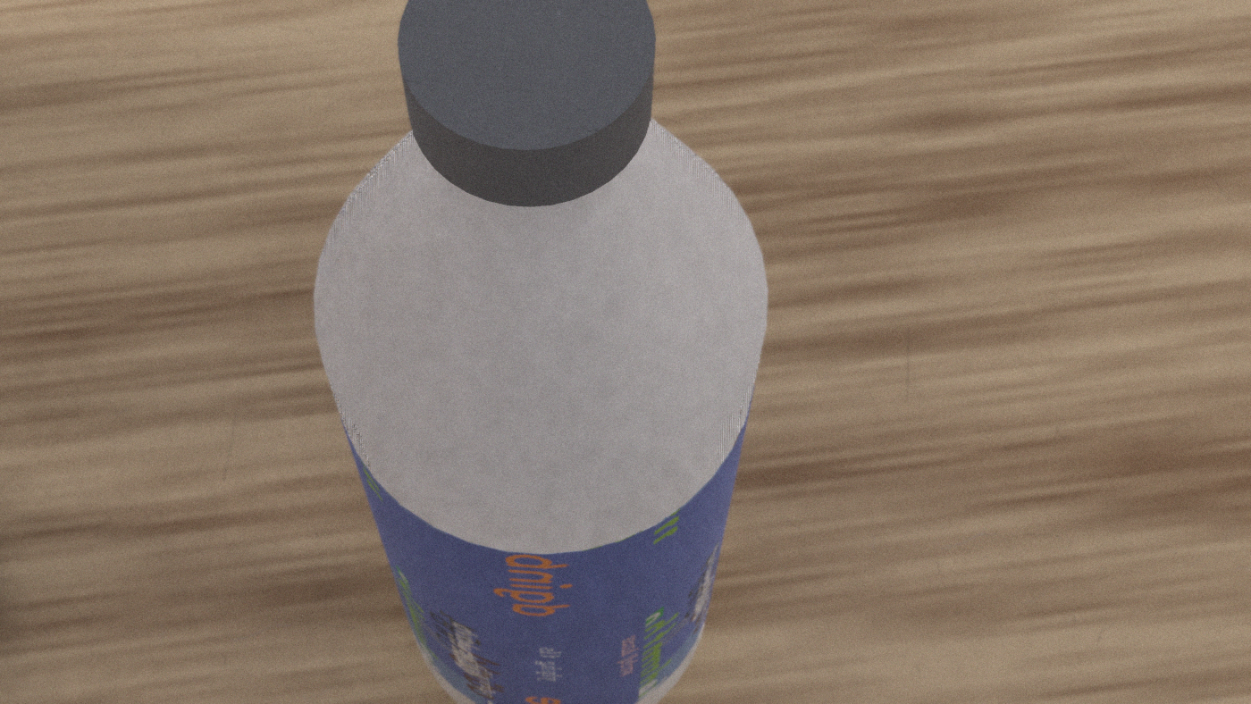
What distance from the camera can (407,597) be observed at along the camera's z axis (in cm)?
34.0

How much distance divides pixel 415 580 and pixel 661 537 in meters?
0.056

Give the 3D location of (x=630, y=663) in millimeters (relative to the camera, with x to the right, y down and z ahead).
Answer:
(1, 60, 343)

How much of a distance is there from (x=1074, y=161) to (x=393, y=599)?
0.668ft

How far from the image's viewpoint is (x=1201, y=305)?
1.426ft

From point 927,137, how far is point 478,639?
19.8cm

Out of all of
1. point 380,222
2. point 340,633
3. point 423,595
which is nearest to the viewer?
point 380,222

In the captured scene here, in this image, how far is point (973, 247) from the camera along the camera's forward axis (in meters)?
0.440

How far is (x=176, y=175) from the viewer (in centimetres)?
44.5

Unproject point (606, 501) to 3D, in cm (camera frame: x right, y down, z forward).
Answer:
(-0.3, 2.1, 25.4)

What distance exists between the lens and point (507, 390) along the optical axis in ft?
0.780

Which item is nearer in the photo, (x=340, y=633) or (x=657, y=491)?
(x=657, y=491)

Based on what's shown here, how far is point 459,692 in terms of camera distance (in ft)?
1.238

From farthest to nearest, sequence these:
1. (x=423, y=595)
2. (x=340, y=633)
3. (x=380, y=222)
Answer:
(x=340, y=633)
(x=423, y=595)
(x=380, y=222)

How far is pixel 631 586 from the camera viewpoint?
0.972ft

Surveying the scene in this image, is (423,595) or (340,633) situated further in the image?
(340,633)

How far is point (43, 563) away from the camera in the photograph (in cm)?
40.2

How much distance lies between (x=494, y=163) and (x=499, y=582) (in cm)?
10.2

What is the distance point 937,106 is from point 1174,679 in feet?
0.511

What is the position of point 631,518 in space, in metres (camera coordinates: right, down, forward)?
(0.001, 0.025, 0.265)

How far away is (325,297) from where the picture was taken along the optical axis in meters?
0.259

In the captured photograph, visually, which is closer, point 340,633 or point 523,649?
point 523,649
